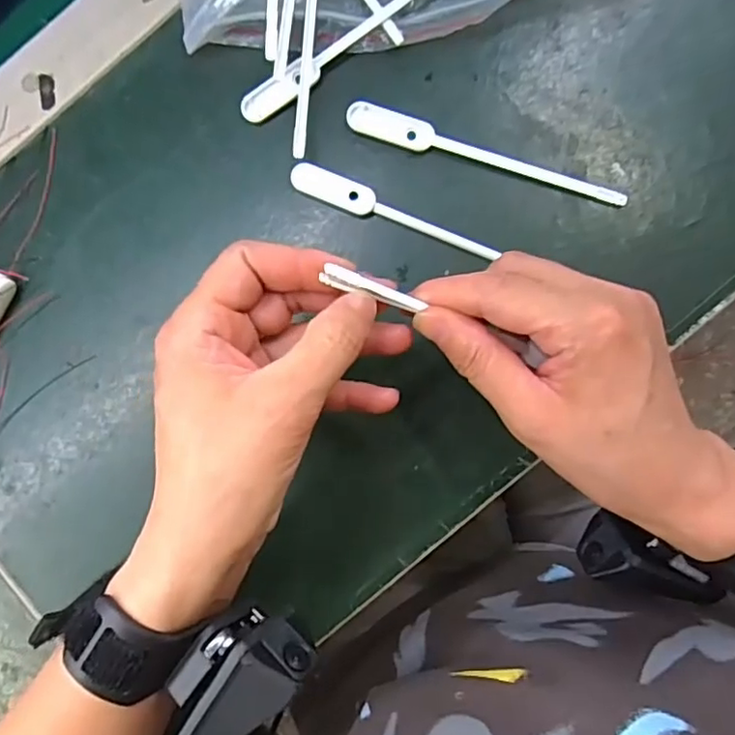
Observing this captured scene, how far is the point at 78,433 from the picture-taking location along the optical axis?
0.325 meters

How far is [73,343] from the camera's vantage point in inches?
12.79

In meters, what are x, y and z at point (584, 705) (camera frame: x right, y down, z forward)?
(0.089, 0.138, 0.249)

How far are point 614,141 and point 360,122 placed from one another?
129 mm

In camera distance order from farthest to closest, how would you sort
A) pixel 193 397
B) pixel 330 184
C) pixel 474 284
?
pixel 330 184, pixel 474 284, pixel 193 397

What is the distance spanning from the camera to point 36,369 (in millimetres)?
325

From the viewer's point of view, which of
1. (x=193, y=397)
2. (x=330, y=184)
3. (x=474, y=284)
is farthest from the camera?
(x=330, y=184)

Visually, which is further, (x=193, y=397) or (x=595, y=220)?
(x=595, y=220)

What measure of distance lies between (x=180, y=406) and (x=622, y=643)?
0.762ft

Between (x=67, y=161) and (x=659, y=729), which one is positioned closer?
(x=659, y=729)

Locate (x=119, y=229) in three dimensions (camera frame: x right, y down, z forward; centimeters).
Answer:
(-13.1, -7.3, 32.2)

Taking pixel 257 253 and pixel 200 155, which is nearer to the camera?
pixel 257 253

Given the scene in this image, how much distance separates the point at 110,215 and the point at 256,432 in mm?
181

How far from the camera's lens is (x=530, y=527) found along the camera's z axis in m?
0.473

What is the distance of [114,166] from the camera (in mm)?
323

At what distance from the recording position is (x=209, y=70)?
1.044 feet

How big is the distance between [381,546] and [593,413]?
138 millimetres

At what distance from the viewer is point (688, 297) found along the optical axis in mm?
306

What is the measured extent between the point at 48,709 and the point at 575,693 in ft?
0.698

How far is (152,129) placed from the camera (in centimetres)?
32.3

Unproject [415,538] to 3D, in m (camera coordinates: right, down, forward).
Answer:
(0.025, 0.088, 0.313)

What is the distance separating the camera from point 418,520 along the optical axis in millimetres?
313

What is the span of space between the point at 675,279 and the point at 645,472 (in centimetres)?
12.5
